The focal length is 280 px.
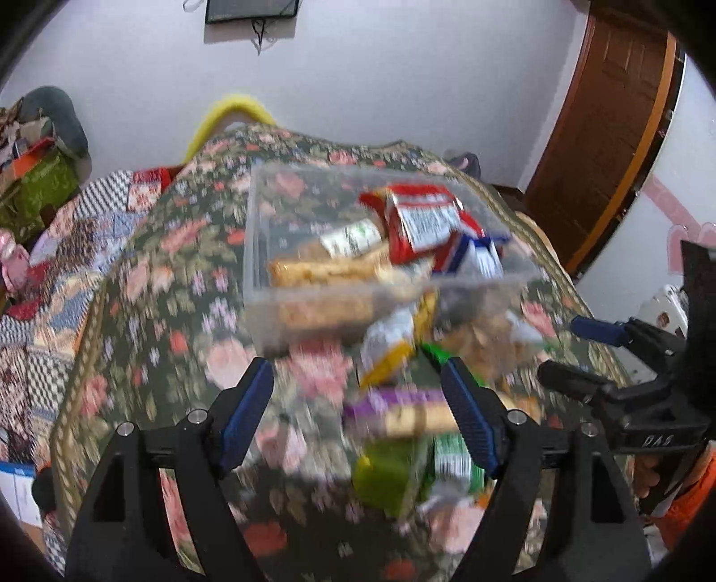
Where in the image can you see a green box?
[40,189]

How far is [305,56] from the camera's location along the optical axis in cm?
90.3

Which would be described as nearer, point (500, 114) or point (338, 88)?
point (338, 88)

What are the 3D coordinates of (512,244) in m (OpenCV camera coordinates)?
(0.158, -0.046, 0.249)

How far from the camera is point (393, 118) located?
4.223 ft

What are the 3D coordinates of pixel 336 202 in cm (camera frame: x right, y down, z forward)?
(-2.4, -9.4, 28.5)

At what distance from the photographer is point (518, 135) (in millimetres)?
1536

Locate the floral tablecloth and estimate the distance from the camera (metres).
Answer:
(178, 287), 0.215 metres

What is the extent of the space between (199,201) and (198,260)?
149 mm

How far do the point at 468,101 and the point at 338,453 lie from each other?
179.8cm

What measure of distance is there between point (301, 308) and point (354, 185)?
0.167 m

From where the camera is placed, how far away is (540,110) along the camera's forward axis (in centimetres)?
137.2

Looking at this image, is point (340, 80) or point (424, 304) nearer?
point (424, 304)

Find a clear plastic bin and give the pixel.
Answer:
(268, 309)

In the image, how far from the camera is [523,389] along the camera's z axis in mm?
210

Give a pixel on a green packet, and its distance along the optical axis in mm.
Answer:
[403,473], 121 mm

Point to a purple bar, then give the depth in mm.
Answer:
[397, 408], 152 mm

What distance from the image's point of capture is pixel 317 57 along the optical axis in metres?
0.920

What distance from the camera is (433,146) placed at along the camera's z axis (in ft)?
4.907

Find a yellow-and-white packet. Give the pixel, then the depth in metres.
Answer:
(388, 344), 0.159 metres

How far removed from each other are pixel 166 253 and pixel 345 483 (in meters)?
0.277

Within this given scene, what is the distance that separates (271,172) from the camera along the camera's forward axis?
23.3cm

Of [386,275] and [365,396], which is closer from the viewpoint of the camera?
[365,396]
